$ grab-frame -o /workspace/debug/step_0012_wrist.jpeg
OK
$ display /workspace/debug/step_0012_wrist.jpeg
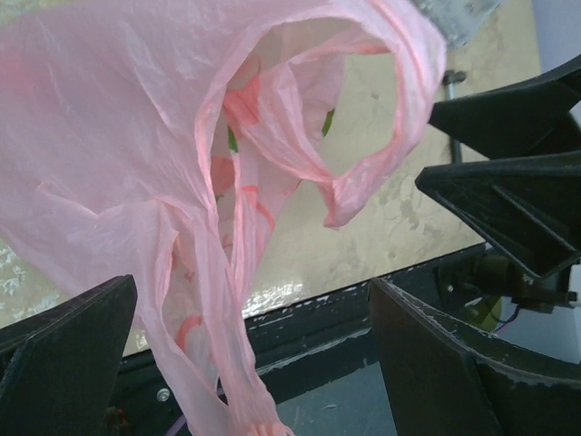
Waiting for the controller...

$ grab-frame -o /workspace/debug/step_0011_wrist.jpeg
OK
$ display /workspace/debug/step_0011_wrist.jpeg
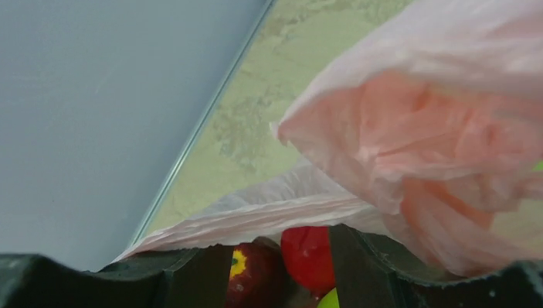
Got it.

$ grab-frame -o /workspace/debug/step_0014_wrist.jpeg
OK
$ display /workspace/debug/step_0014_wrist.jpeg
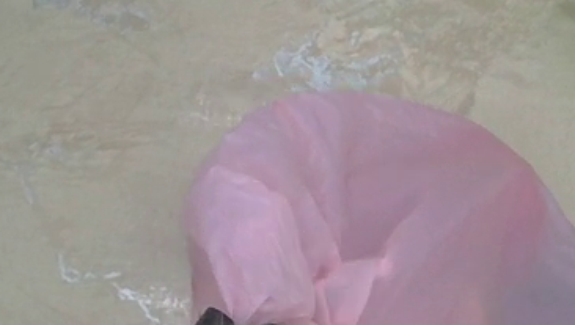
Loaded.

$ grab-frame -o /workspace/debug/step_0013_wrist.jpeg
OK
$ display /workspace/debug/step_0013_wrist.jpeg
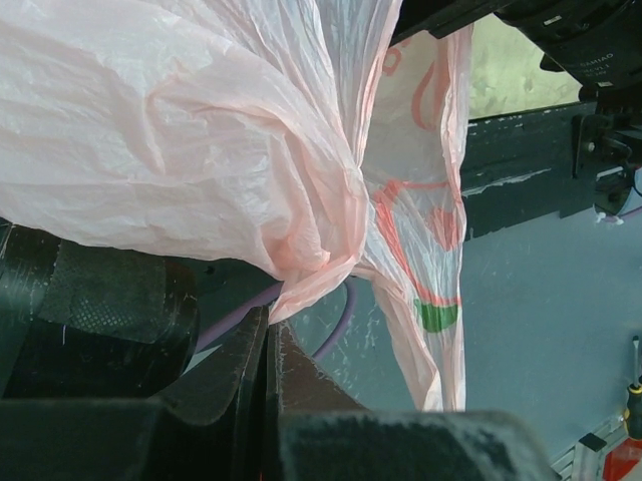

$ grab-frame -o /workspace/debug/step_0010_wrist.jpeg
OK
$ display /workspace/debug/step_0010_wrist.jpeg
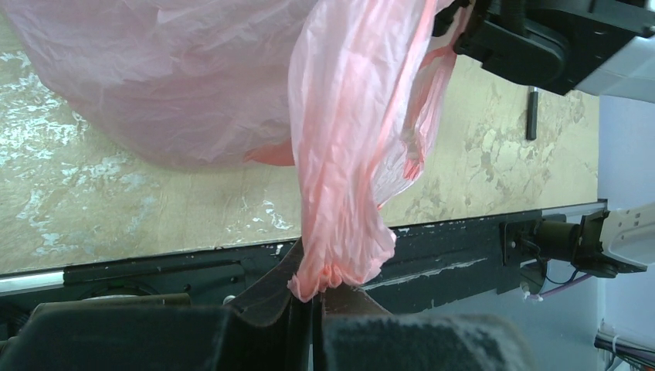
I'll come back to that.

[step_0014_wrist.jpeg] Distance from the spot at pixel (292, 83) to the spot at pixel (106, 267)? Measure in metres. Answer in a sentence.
A straight line from the spot at pixel (106, 267) to the spot at pixel (292, 83) would be 0.139 m long.
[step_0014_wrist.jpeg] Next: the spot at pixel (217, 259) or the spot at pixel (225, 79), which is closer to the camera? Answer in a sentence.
Of the spot at pixel (217, 259) and the spot at pixel (225, 79), nearest the camera position is the spot at pixel (217, 259).
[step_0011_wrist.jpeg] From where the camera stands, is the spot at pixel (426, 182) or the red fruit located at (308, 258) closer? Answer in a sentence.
In the comparison between the spot at pixel (426, 182) and the red fruit located at (308, 258), the closer to the camera is the spot at pixel (426, 182).
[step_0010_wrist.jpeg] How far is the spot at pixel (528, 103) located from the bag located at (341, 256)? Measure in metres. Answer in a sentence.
Taking depth into account, the spot at pixel (528, 103) and the bag located at (341, 256) are 0.596 m apart.
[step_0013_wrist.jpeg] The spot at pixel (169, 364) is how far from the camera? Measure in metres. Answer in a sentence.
The spot at pixel (169, 364) has a depth from the camera of 0.150 m.
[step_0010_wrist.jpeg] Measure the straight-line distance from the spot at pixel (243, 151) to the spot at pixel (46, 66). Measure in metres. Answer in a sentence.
In the real scene, the spot at pixel (243, 151) and the spot at pixel (46, 66) are separated by 0.145 m, point to point.
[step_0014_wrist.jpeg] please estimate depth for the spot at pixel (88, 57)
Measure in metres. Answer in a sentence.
Seen from the camera, the spot at pixel (88, 57) lies at a depth of 0.380 m.
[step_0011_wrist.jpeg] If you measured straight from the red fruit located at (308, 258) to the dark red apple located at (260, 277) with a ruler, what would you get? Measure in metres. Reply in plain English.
Straight-line distance, the red fruit located at (308, 258) to the dark red apple located at (260, 277): 0.045 m.
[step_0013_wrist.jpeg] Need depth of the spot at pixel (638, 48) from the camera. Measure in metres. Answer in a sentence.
Looking through the camera, the spot at pixel (638, 48) is about 0.199 m away.
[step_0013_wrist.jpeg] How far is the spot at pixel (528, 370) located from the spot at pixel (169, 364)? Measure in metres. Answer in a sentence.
The straight-line distance between the spot at pixel (528, 370) and the spot at pixel (169, 364) is 0.523 m.
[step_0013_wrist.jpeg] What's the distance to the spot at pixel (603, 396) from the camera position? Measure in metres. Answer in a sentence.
The camera sees the spot at pixel (603, 396) at a depth of 0.687 m.
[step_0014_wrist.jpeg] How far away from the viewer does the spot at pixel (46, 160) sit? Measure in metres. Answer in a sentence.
Along the camera's viewing axis, the spot at pixel (46, 160) is 0.364 m out.
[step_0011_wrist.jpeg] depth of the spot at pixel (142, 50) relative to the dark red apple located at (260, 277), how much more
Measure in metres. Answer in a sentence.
The camera's distance to the spot at pixel (142, 50) is greater than its distance to the dark red apple located at (260, 277) by 0.185 m.
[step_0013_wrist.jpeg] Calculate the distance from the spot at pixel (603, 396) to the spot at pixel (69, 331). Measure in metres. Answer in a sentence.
The actual distance between the spot at pixel (603, 396) and the spot at pixel (69, 331) is close to 0.788 m.
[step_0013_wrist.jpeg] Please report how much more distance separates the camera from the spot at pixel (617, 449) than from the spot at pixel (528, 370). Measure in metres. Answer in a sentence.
The offset in depth of the spot at pixel (617, 449) relative to the spot at pixel (528, 370) is 0.188 m.
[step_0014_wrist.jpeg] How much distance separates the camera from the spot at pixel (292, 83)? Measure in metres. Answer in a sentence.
The depth of the spot at pixel (292, 83) is 0.369 m.
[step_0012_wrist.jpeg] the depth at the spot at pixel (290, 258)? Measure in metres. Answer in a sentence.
The depth of the spot at pixel (290, 258) is 0.496 m.
